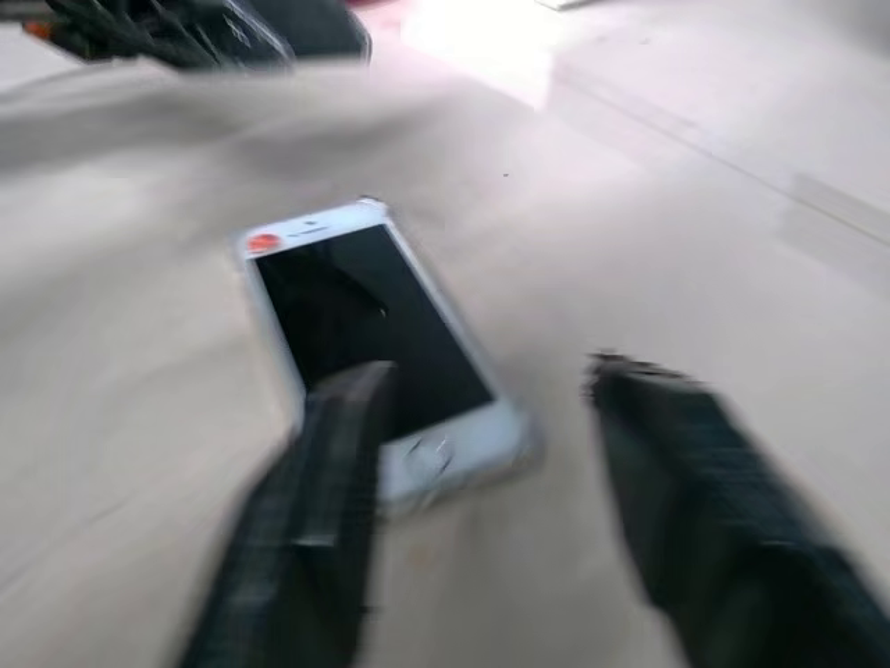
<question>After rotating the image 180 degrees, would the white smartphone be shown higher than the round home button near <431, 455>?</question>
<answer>No</answer>
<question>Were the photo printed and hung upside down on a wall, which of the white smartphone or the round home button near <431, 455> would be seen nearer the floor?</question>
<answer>The white smartphone</answer>
